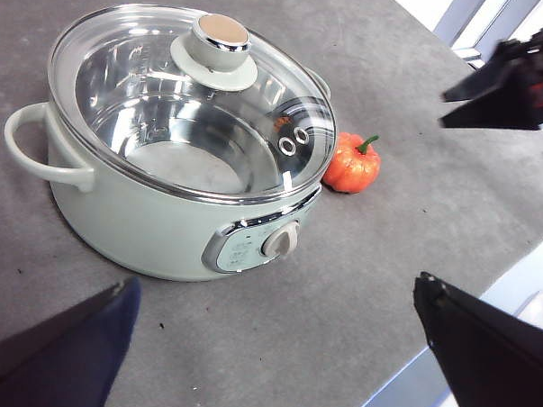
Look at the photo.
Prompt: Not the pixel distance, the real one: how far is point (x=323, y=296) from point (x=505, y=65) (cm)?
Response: 29.7

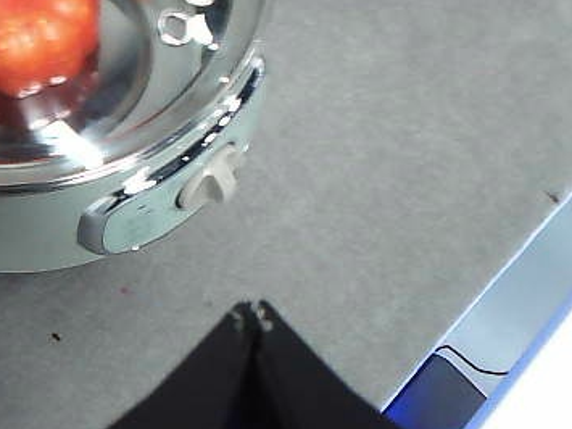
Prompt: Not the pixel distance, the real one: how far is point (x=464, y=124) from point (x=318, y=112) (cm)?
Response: 10.0

